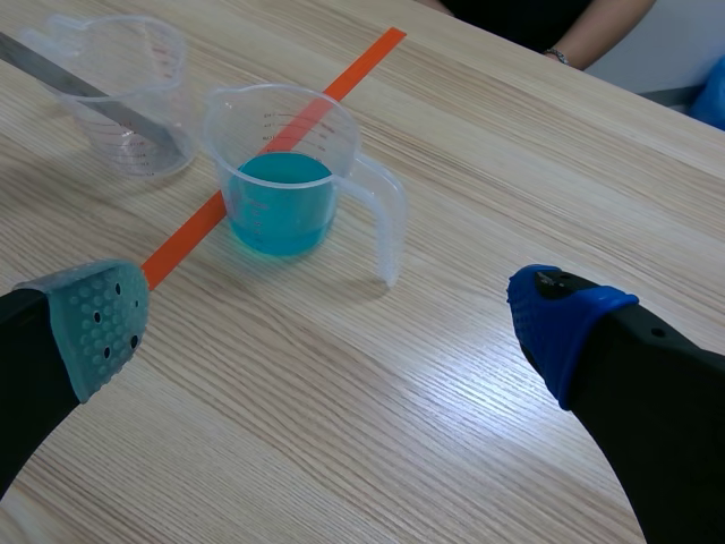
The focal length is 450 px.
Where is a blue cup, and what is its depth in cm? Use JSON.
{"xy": [284, 170], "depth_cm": 32.6}
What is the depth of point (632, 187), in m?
0.40
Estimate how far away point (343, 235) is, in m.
0.34
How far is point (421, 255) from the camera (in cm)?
34.2
